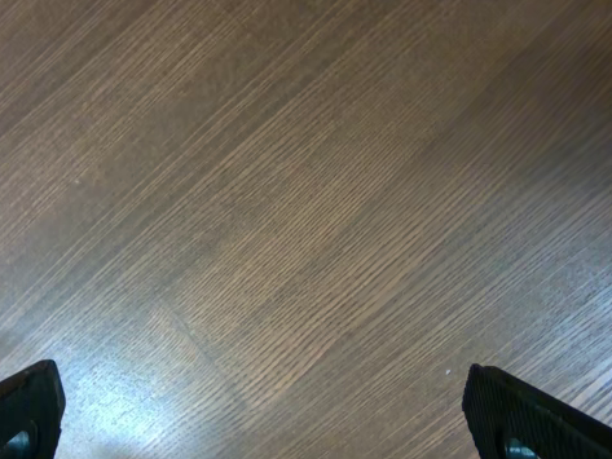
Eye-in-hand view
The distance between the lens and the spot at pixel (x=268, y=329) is 27.8 centimeters.
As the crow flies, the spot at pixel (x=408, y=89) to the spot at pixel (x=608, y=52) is 12.4 centimeters.
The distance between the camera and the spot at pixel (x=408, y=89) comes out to 28.1 centimeters.
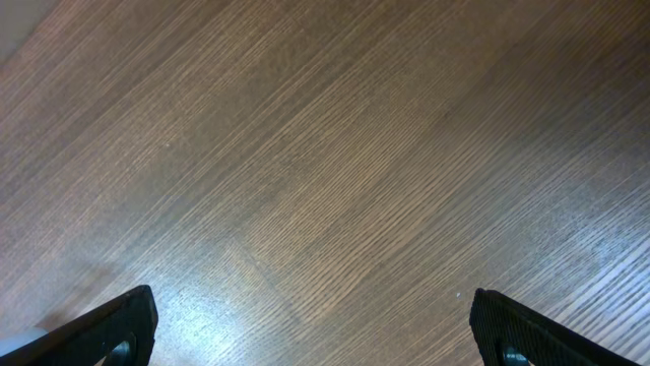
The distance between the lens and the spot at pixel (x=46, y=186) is 31.5 centimeters.
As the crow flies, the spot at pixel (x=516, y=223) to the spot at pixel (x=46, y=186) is 42.6 centimeters.
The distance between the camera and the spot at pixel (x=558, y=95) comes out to 26.1 centimeters.
